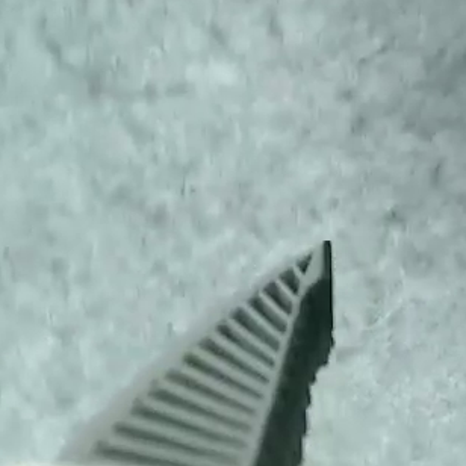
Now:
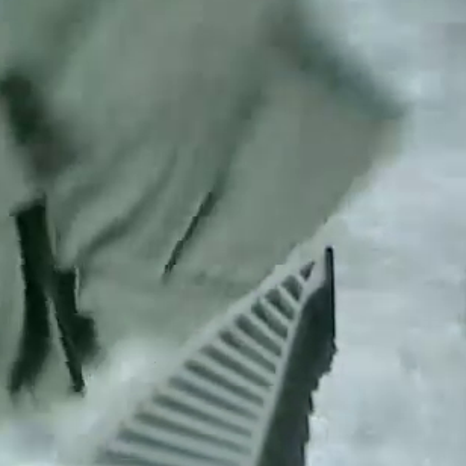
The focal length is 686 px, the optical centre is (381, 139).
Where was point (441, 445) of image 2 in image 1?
[165, 314]
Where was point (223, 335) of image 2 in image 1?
on the gripper
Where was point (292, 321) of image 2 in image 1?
on the gripper
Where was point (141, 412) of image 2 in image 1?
on the gripper
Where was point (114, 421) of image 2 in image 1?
on the gripper
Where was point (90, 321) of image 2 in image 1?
out of view
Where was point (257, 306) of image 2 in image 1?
on the gripper
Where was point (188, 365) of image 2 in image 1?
on the gripper
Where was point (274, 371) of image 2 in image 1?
on the gripper
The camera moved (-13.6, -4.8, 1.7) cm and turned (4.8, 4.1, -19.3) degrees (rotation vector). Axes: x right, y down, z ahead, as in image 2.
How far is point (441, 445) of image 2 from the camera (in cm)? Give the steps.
In image 1: (165, 314)
Lens distortion: small
Without the rotation = (165, 314) rotated by (-4.8, -4.1, 19.3) degrees = (47, 287)
Shift in x = 47 - 441 = -394 px
Pixels from centre = 47 - 381 = -334 px
Depth = (focal length * move right - pixels from centre * move ahead) / shift = (686 * (-13.6) - (-334) * 1.7) / (-394) = (-9329.6 - (-567.8)) / (-394) = -8761.8 / (-394) = 22.2 cm
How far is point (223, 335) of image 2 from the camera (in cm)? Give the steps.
In image 1: it moves with the camera, so can't triangulate
Depth by eye ≈ 10.2 cm
